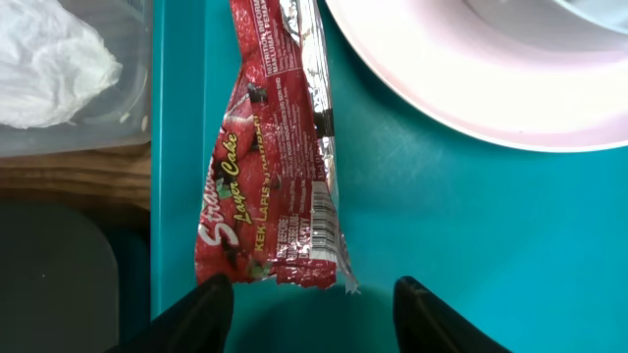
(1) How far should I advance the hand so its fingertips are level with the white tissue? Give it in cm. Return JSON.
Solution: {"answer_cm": 7}
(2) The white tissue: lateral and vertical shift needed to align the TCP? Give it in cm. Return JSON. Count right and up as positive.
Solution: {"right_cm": -10, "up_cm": 6}
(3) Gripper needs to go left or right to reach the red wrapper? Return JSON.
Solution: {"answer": "left"}
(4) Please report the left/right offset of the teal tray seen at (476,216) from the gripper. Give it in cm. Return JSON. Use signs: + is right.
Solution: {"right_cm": 7}
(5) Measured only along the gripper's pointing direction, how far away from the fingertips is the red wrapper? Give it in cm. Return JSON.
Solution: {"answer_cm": 4}
